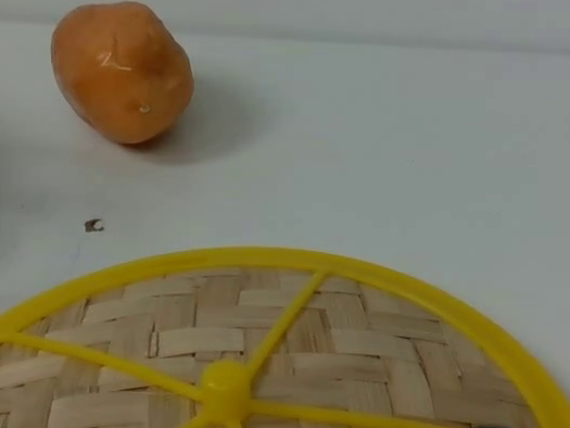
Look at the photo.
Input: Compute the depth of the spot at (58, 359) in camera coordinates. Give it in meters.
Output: 0.325 m
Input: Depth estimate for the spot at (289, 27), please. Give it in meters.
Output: 0.605 m
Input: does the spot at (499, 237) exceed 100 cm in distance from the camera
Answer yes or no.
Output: no
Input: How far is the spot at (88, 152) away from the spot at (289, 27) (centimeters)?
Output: 17.4 cm
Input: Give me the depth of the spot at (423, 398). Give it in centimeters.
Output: 30.5 cm
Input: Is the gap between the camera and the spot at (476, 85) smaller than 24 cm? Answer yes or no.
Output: no
